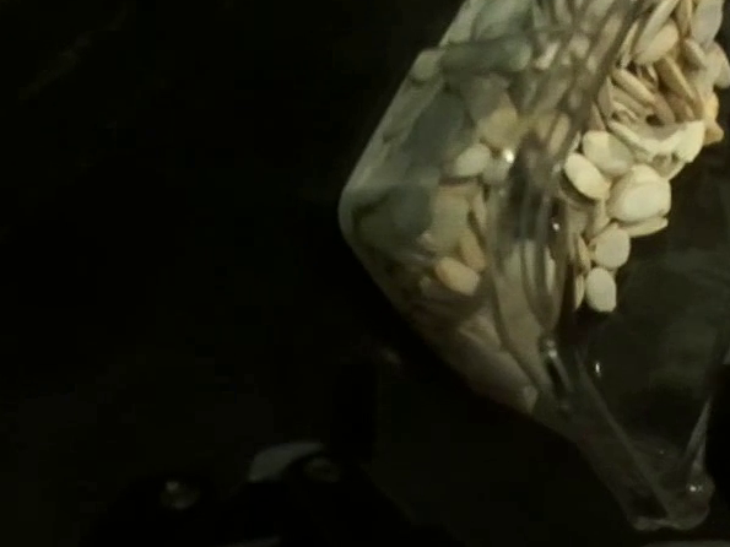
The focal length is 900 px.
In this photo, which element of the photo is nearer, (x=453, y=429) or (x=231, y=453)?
(x=231, y=453)

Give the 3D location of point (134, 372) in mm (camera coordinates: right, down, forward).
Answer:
(-48, 21, 187)

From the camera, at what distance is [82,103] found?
17.2 centimetres

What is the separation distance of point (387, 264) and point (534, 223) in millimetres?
37

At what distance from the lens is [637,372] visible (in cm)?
26.5

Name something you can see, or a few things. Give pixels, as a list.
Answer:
- rectangular clear plastic lunchbox (728, 243)

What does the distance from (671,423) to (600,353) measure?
33 millimetres

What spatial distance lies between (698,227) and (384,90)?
117 millimetres

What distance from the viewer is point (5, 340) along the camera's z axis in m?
0.166

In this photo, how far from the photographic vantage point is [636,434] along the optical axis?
0.250 meters

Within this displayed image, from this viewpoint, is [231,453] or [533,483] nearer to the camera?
[231,453]

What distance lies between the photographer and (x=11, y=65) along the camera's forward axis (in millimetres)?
161

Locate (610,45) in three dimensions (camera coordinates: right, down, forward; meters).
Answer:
(0.060, -0.056, 0.223)

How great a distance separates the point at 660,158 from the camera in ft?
0.924

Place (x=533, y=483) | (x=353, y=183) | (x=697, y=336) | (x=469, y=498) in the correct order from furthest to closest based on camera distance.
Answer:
1. (x=533, y=483)
2. (x=469, y=498)
3. (x=697, y=336)
4. (x=353, y=183)

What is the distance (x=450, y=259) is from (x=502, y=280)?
13 mm

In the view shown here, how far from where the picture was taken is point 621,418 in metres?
0.258

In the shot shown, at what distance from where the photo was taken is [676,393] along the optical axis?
0.837ft
